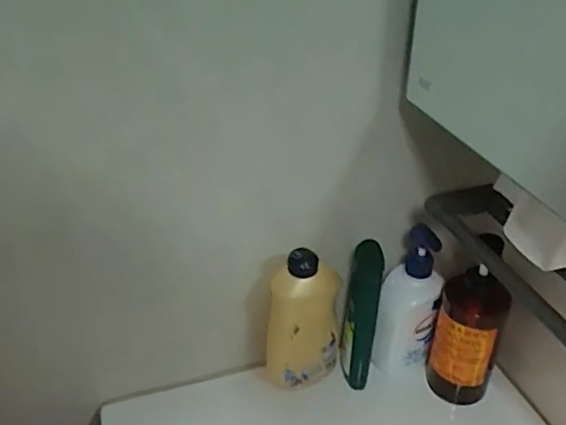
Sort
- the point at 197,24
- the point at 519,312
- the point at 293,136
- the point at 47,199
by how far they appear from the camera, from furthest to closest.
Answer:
the point at 519,312 > the point at 47,199 > the point at 293,136 > the point at 197,24

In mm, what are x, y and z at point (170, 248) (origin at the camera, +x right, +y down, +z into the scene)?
(-126, 40, 667)

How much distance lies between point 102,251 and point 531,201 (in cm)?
45.2

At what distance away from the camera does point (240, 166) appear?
0.570 meters

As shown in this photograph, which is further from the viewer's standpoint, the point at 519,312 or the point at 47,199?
the point at 519,312

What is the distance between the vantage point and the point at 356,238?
2.276 feet

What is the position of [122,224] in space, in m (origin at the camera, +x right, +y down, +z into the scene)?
(-0.173, 0.013, 0.639)

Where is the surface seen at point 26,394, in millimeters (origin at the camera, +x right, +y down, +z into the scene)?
(-329, 233, 760)

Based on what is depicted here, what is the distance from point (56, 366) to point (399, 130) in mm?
513

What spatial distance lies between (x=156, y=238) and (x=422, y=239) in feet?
0.978

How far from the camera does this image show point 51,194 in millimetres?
624

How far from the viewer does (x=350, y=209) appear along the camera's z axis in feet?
2.188

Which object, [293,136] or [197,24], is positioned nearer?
[197,24]

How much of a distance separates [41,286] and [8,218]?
95mm

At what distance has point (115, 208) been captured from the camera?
62.6 centimetres

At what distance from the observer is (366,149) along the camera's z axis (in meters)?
0.611

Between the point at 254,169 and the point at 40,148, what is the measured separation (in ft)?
0.692

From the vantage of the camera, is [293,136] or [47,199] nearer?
[293,136]

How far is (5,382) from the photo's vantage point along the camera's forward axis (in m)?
0.759

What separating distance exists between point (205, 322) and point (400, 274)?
0.246 metres

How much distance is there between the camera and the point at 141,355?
0.755m

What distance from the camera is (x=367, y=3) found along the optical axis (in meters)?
0.475

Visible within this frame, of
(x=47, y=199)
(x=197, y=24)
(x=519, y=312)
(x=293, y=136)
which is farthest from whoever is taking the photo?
(x=519, y=312)
